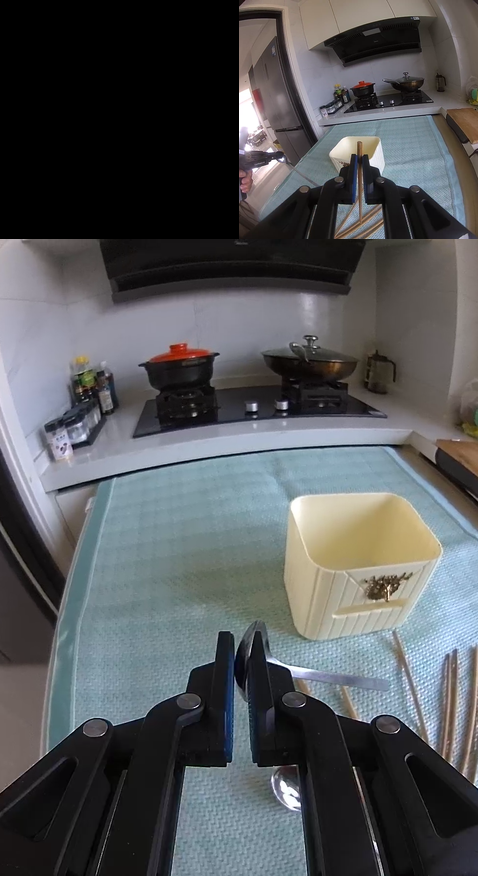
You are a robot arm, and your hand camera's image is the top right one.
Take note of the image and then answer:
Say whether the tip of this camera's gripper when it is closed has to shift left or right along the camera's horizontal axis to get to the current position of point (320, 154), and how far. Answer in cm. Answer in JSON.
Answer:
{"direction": "left", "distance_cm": 22.0}

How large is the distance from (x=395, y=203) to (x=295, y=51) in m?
1.158

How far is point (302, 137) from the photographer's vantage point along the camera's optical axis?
1113mm

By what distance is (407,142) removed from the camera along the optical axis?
0.502 metres

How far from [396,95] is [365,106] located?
37.4 cm

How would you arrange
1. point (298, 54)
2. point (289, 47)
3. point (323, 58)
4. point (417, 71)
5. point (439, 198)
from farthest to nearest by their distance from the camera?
point (323, 58) > point (417, 71) > point (298, 54) > point (289, 47) > point (439, 198)

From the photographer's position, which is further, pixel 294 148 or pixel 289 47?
pixel 294 148

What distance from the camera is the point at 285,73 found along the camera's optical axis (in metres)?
0.809

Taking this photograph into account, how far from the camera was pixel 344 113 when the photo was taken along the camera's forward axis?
3.272ft

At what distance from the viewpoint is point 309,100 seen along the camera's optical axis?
0.951 metres

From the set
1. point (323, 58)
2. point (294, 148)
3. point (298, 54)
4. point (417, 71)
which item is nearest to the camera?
point (298, 54)

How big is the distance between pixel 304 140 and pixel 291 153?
561 mm

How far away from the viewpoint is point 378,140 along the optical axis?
388 millimetres

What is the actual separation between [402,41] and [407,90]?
52.2 centimetres

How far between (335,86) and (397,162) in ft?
3.847

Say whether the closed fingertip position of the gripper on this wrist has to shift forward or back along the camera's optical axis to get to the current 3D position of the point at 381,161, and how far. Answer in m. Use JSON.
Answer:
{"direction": "forward", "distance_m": 0.253}

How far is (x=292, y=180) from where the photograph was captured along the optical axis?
0.438m

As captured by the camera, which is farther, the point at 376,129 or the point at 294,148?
the point at 294,148

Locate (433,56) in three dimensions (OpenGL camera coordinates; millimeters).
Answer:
(814, 716, -900)

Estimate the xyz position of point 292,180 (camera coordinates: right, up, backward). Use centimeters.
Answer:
(-33.9, -30.1, -44.3)

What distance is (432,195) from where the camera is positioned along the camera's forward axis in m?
0.227

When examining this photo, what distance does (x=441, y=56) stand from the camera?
0.742 m

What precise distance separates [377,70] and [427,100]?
688 mm

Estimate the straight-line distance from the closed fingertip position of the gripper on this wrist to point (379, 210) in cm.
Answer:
25.2

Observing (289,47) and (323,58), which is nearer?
(289,47)

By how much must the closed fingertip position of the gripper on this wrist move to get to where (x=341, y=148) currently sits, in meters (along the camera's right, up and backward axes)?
(-0.068, -0.066, -0.298)

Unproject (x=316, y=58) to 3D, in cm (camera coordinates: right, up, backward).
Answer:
(-46.1, 66.6, -104.6)
